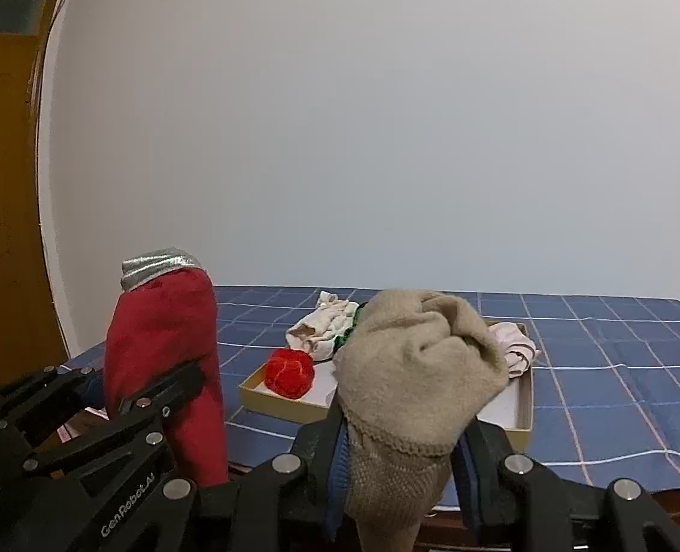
How far is point <331, 147> from me, looking through this camera?
A: 0.308 m
B: 0.649 m
B
How far does point <676, 204> sit from point <286, 466>?
A: 0.736 m
B: 1.374 m
A
Point <540, 143> is less than 0.25 m from camera, true?
A: No
B: Yes
A
depth check: point <286, 466> vs point <676, 204>, which is farther
A: point <676, 204>
B: point <286, 466>
A
How far does point <143, 86> sit from point <480, 252>?
A: 0.858 m
B: 0.428 m
C: 1.721 m
A
Tell me the distance between the camera and point <480, 252>.
A: 0.339 m
B: 0.616 m
C: 2.030 m
D: 1.118 m
B
closer to camera: point <143, 86> or point <335, 488>?
A: point <143, 86>
B: point <335, 488>
B
